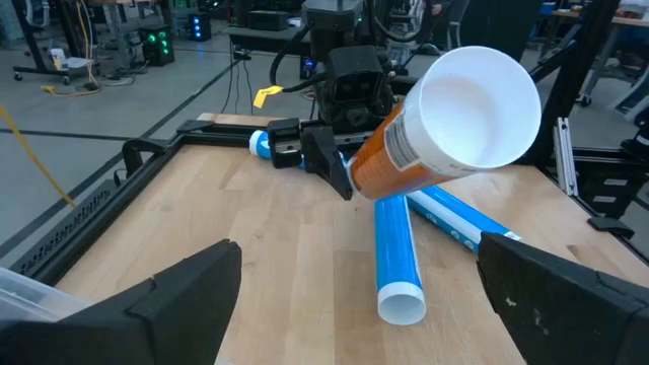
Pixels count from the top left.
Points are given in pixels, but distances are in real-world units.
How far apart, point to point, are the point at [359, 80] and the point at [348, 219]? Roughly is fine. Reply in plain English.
Straight line: 23 centimetres.
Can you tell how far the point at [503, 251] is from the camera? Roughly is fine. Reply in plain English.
About 9 centimetres from the camera.
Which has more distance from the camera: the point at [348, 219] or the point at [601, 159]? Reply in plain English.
The point at [601, 159] is the more distant one.
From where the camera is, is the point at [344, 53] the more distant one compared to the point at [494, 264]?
yes
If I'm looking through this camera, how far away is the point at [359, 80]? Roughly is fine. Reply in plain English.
The camera is 32 centimetres from the point at [359, 80].
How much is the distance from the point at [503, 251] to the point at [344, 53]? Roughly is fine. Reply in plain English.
Around 28 centimetres.
